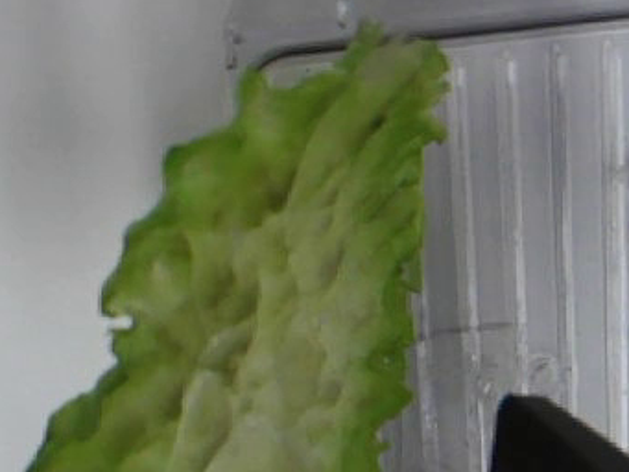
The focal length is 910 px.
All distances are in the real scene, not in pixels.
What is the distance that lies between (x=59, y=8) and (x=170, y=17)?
0.024 metres

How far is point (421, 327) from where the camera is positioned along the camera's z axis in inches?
8.68

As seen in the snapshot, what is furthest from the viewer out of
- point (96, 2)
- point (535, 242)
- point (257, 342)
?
point (535, 242)

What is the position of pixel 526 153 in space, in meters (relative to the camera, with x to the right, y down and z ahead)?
(0.048, -0.019, 0.214)

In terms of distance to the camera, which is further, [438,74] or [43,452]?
[438,74]

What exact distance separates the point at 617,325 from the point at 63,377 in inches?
5.19

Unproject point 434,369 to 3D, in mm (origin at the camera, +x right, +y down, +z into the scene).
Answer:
(28, 32, 223)

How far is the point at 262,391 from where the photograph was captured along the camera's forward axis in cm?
14.4

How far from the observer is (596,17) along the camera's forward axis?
0.209m

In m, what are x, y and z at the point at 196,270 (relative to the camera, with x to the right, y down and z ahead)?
(-0.016, 0.005, 0.126)

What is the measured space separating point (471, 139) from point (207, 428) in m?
0.106

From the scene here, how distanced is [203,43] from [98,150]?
1.33 inches

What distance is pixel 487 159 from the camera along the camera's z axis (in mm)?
213

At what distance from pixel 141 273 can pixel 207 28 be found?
0.094 meters

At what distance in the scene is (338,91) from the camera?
5.65 inches

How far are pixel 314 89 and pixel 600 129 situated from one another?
0.325 feet

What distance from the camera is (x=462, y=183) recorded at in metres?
0.214

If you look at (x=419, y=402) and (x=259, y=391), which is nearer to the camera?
(x=259, y=391)

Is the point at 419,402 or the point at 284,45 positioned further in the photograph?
the point at 419,402

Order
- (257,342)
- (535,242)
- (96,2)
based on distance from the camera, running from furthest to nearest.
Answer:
(535,242), (96,2), (257,342)

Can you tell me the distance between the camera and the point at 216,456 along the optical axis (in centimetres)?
13.6

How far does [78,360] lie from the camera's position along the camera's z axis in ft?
0.697

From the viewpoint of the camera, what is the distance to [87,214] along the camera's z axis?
0.205 meters
